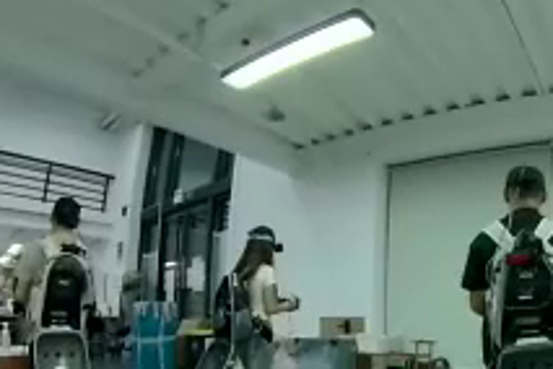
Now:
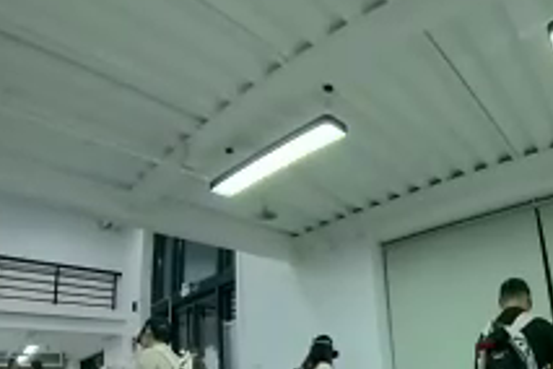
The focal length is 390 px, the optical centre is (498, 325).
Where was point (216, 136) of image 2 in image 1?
[235, 23]
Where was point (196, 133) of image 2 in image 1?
[214, 18]
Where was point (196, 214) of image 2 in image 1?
[201, 110]
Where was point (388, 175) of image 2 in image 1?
[406, 92]
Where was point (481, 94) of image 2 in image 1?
[518, 18]
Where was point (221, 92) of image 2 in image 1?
out of view
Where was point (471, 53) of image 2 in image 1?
out of view
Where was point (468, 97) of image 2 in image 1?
[505, 18]
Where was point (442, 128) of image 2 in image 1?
[471, 48]
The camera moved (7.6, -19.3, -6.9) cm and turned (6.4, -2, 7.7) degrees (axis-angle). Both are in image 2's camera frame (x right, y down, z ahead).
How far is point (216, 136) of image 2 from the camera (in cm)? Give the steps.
Match in image 1: (235, 23)
Lens distortion: too large to triangulate
Estimated depth ≈ 228.8 cm
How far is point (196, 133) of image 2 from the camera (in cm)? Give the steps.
Match in image 1: (214, 18)
Lens distortion: too large to triangulate
Estimated depth ≈ 220.8 cm
